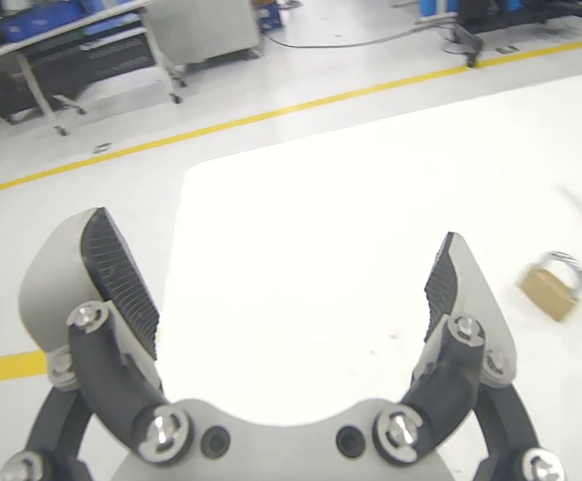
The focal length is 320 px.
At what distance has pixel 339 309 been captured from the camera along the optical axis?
1.027 feet

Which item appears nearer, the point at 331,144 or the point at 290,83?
the point at 331,144

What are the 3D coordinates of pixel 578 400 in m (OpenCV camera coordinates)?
(0.213, 0.119, 0.229)

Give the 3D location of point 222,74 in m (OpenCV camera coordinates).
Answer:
(-0.629, -1.510, 2.810)

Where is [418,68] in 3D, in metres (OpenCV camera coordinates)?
(0.892, -1.198, 2.145)

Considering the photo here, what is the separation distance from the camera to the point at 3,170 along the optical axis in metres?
2.50

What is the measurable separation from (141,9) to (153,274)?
2258 millimetres

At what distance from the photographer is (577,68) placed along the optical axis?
5.741 ft

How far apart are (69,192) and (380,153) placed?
7.235ft

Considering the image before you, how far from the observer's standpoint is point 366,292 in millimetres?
319

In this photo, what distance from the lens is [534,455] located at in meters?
0.07

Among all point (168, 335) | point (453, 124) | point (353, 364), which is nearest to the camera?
point (353, 364)

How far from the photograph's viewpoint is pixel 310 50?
276.1cm

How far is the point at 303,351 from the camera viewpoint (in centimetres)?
29.5

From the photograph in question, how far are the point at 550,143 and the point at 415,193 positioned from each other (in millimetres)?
198

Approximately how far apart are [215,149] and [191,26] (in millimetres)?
1618

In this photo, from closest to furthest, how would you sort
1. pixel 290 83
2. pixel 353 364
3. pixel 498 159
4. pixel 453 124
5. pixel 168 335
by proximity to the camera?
pixel 353 364 → pixel 168 335 → pixel 498 159 → pixel 453 124 → pixel 290 83

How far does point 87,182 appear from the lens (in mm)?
2046

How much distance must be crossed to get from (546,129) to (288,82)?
2.30 m

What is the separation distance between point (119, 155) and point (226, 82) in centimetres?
110.6

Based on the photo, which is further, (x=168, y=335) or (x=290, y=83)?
(x=290, y=83)

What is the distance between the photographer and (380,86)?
2.08 metres
